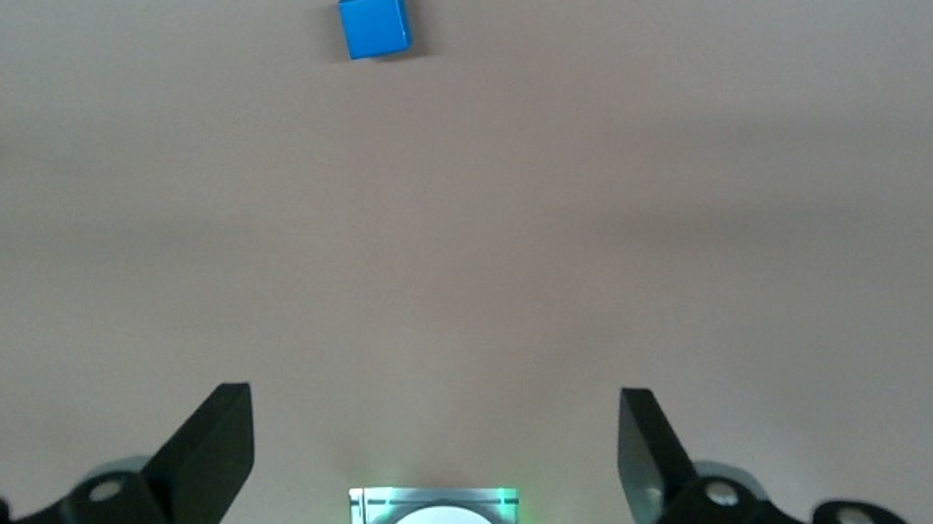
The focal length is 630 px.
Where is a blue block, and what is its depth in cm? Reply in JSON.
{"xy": [377, 31], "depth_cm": 52.0}
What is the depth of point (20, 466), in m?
0.693
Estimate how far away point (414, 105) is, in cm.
58.4
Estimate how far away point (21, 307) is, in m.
0.636
